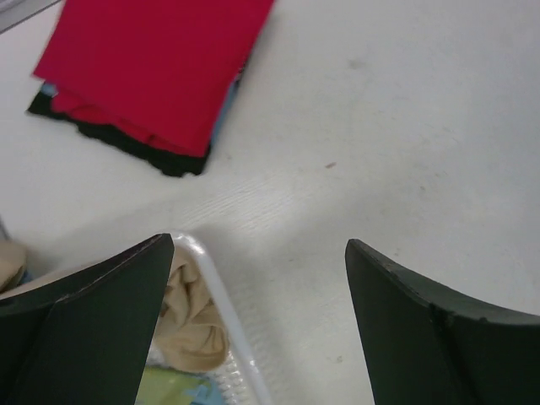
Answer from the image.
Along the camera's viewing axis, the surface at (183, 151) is 0.360 m out.
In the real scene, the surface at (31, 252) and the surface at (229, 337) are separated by 0.288 m, point to point.
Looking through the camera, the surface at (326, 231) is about 0.398 m away.
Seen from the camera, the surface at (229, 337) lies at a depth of 0.297 m.
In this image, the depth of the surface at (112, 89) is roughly 0.356 m.
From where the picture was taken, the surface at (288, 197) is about 0.401 m away.
